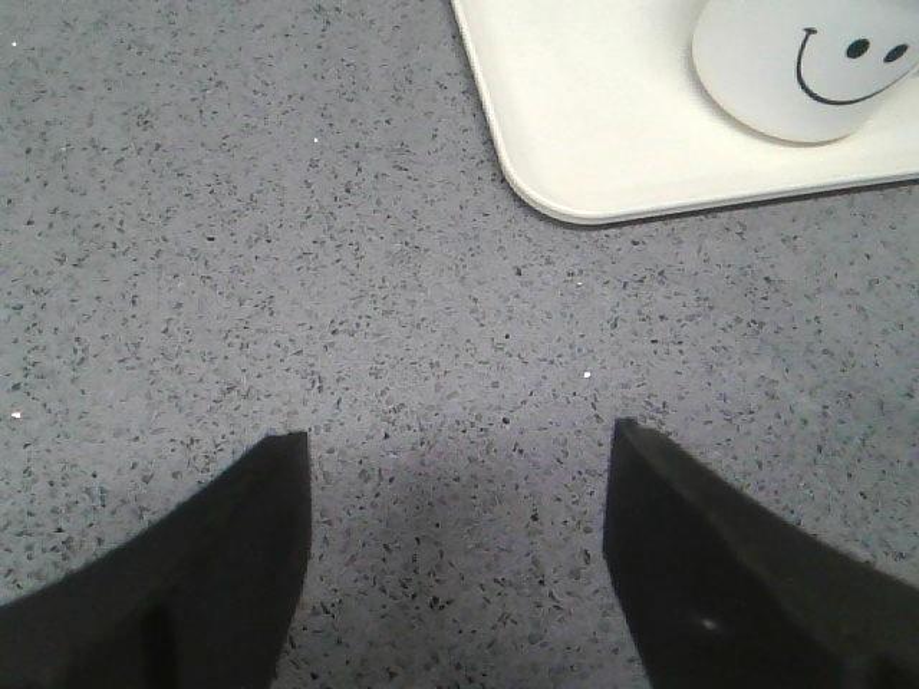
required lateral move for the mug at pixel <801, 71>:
Right.
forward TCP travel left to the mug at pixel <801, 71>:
19 cm.
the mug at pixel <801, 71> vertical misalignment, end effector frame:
Up: 6 cm.
